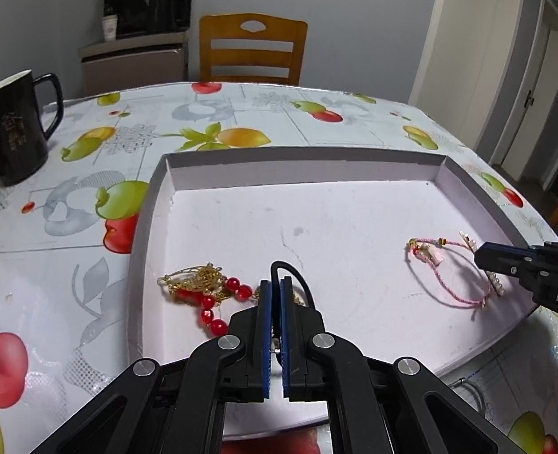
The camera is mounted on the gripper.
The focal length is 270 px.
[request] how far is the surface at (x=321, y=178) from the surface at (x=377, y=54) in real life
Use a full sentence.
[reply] The distance from the surface at (x=377, y=54) to the surface at (x=321, y=178) is 1392 mm.
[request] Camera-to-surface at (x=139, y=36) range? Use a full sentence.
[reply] From the viewpoint of this photo, the surface at (x=139, y=36) is 682 mm away.
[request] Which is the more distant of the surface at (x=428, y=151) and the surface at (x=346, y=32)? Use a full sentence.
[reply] Ranking the surface at (x=428, y=151) and the surface at (x=346, y=32) by depth, the farther comes out as the surface at (x=346, y=32).
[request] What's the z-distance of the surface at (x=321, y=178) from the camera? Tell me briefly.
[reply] The surface at (x=321, y=178) is at a depth of 244 mm.
